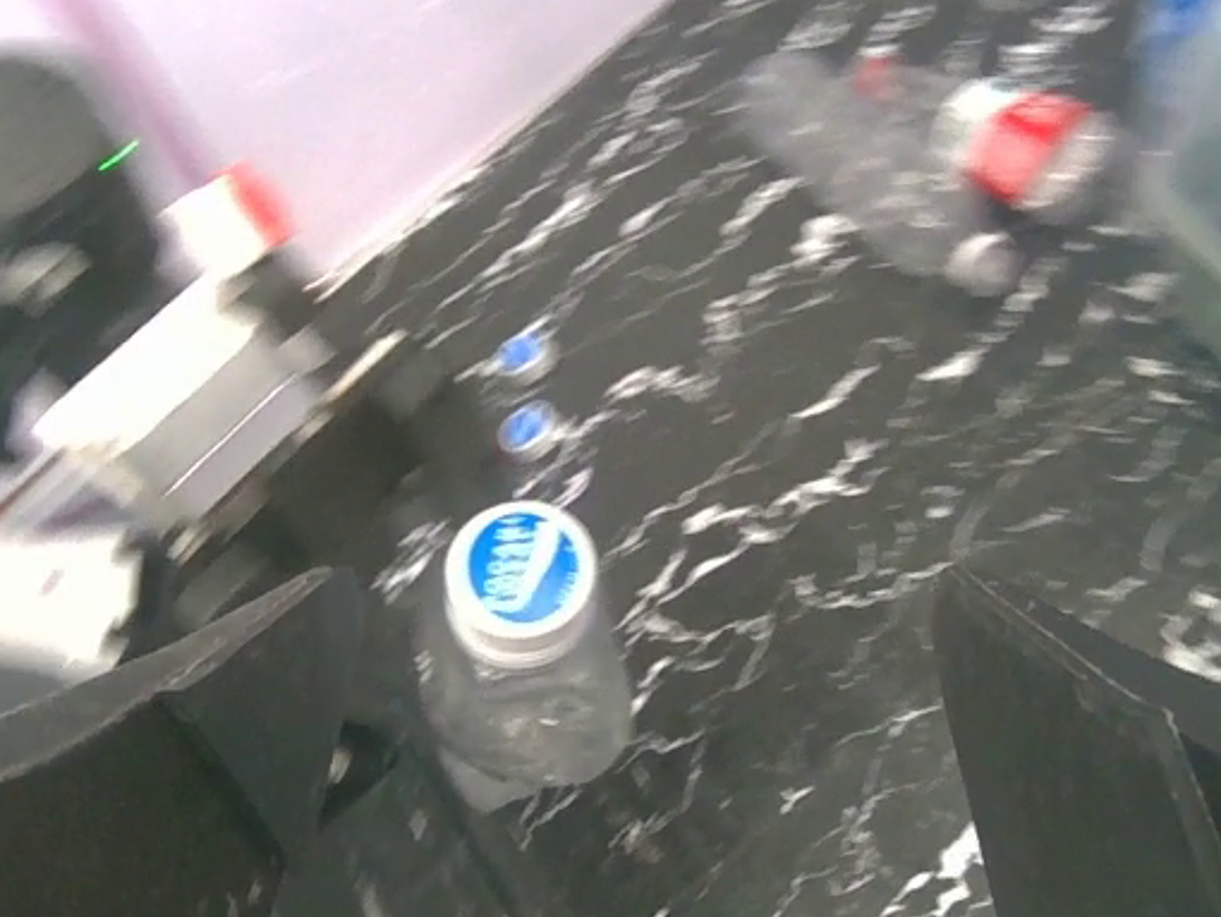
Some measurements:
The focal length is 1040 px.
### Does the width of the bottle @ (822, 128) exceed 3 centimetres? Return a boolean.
True

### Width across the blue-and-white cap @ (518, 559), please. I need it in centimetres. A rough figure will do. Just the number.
3

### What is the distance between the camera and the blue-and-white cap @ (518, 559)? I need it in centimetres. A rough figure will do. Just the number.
21

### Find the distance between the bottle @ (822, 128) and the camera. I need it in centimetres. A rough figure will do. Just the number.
62

